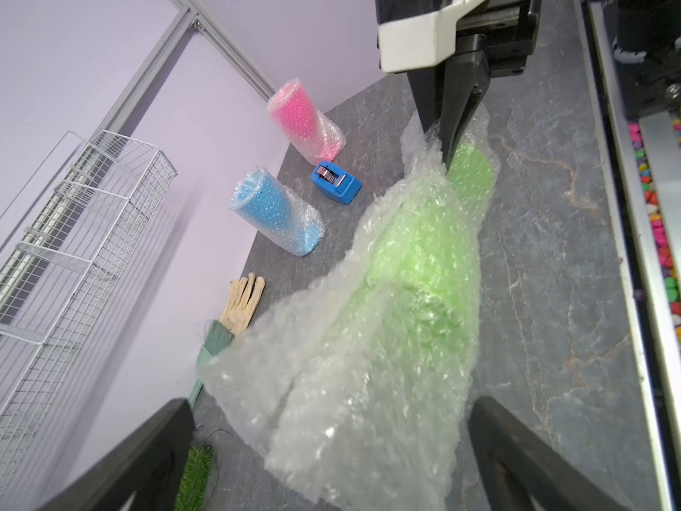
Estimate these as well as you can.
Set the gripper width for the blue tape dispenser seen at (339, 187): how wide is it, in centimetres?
Roughly 6.0 centimetres.
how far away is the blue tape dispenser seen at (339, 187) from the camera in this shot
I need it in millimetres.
Depth: 571 millimetres.
